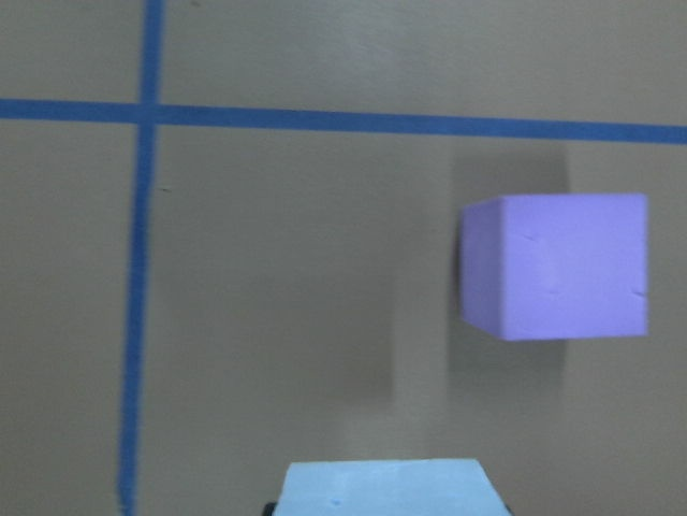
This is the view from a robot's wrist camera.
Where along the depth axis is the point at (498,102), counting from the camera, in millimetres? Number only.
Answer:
265
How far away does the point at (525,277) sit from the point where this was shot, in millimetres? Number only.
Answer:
205
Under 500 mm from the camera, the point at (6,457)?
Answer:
Yep
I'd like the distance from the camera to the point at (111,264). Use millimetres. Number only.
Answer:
254
